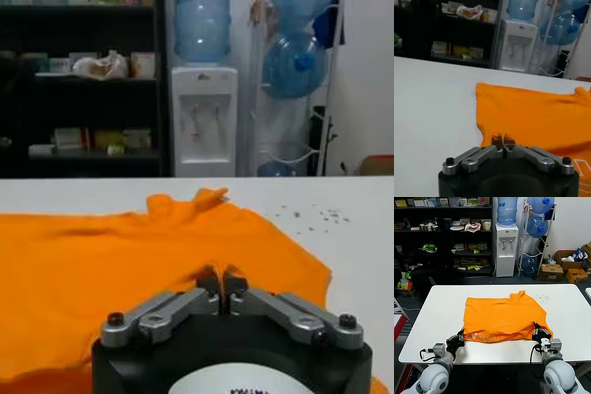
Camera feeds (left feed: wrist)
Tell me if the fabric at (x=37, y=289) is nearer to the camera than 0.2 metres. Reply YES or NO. NO
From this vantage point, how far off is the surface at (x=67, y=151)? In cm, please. 189.0 centimetres
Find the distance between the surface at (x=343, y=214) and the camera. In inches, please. 20.2 inches
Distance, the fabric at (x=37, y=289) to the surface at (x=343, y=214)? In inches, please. 16.4 inches
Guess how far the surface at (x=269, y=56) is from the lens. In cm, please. 154.5 centimetres
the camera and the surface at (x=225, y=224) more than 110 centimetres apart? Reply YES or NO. NO
